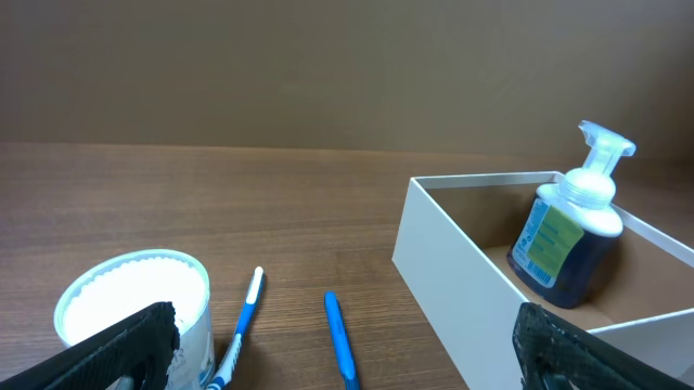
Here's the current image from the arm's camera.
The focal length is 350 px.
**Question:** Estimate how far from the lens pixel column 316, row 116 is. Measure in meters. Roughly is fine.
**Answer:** About 0.60 m

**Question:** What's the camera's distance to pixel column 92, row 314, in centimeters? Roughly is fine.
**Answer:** About 20 cm

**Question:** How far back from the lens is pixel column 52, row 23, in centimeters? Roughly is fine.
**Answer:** About 46 cm

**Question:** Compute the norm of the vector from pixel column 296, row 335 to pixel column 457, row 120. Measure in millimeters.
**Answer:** About 504 mm

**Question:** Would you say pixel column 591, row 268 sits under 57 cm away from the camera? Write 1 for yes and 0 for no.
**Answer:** 1

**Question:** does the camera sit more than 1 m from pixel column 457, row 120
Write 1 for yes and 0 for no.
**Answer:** 0

